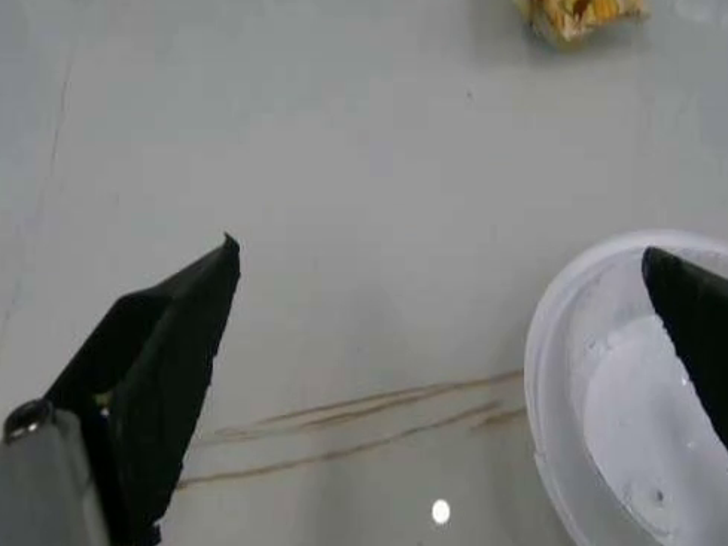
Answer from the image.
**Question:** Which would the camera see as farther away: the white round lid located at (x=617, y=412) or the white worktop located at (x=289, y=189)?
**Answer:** Farther: the white worktop

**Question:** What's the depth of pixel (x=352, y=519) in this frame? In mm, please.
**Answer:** Depth: 141 millimetres.

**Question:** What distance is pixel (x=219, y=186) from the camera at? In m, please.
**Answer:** I'd say 0.218 metres.

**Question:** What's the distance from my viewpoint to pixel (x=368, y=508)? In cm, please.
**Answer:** Somewhere near 14.2 centimetres.

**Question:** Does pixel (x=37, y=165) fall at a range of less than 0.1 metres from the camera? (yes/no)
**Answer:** No.

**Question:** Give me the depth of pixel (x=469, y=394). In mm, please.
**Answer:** Maybe 155 millimetres.

